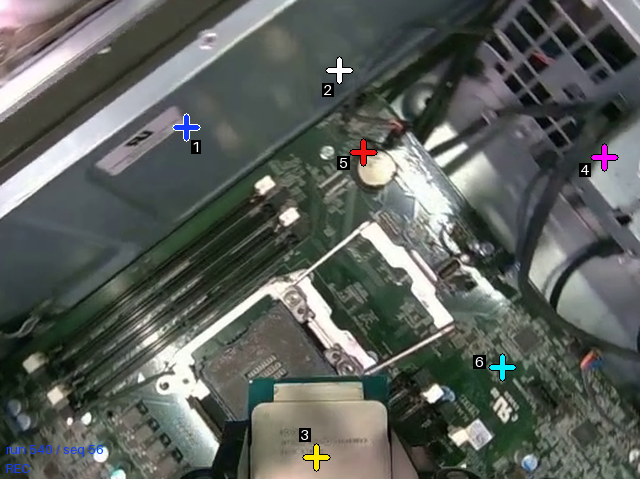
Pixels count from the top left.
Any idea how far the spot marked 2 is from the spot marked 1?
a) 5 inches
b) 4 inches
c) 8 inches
b
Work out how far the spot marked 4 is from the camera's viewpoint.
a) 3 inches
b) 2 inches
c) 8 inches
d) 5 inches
c
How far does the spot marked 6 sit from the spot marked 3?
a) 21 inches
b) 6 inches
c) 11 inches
b
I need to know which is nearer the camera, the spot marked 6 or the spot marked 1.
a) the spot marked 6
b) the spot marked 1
b
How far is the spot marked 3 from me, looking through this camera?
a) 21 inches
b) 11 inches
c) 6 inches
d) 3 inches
c
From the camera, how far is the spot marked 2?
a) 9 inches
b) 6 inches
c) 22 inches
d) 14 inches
a
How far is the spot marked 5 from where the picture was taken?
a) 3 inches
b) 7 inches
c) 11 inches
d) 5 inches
c
